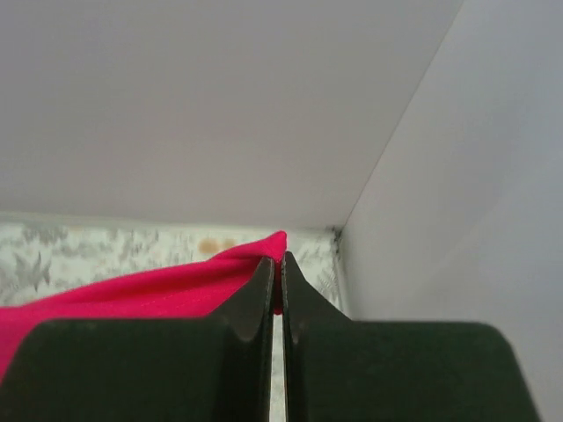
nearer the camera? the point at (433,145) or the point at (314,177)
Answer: point at (433,145)
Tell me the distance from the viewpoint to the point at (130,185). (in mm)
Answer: 625
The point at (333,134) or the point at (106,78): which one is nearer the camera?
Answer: point at (106,78)
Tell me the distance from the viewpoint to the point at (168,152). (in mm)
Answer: 571
